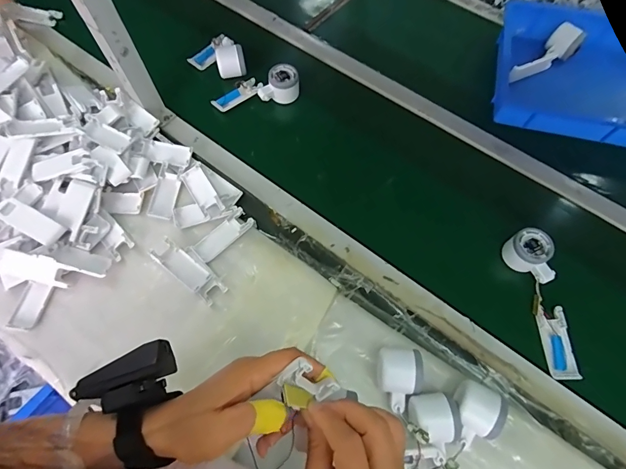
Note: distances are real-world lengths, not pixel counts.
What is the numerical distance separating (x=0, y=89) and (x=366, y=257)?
0.704 m

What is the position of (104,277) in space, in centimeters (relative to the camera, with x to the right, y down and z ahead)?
(-33.1, 6.8, 59.2)

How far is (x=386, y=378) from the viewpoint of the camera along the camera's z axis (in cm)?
50.3

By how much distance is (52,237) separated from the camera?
57.5cm

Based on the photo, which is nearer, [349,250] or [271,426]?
[271,426]

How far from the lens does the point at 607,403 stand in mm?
536

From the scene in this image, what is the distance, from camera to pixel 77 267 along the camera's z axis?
1.881ft

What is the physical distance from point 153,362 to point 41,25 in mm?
901

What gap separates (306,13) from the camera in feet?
3.445

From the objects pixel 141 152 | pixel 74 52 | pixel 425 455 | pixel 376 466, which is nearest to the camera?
pixel 376 466

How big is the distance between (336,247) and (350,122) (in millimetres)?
310

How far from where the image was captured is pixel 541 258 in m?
0.574

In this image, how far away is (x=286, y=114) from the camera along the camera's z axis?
0.778 metres

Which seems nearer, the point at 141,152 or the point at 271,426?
the point at 271,426

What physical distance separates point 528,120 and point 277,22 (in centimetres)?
57.8

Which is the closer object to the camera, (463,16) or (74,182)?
(74,182)

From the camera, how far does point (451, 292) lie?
0.811 metres

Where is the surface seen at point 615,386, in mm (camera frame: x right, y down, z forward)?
(448, 226, 552)

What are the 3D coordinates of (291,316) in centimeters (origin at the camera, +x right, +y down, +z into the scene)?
(-3.3, 12.5, 57.3)

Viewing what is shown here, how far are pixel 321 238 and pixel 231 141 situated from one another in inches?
12.11

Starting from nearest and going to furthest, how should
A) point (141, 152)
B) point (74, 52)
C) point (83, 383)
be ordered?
point (83, 383), point (141, 152), point (74, 52)

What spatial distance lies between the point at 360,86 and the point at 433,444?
0.654 meters

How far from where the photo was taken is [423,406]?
1.601 ft
